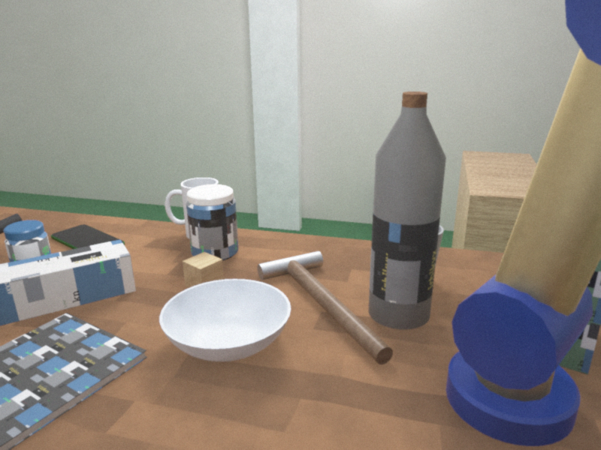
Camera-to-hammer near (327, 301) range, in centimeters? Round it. 71 centimeters
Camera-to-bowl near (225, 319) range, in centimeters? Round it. 70 centimeters
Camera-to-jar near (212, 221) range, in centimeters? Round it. 85 centimeters
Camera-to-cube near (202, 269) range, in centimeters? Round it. 76 centimeters
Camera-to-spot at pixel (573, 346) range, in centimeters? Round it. 59 centimeters
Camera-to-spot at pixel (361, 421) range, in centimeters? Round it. 53 centimeters
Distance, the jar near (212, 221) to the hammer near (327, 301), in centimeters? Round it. 26 centimeters
